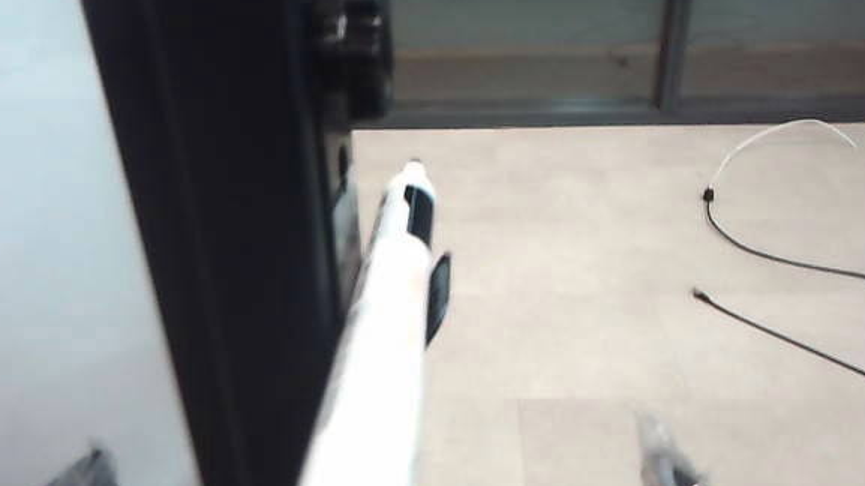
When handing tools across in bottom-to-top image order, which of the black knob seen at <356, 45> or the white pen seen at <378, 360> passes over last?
the black knob

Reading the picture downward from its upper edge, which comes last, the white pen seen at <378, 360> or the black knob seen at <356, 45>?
the white pen

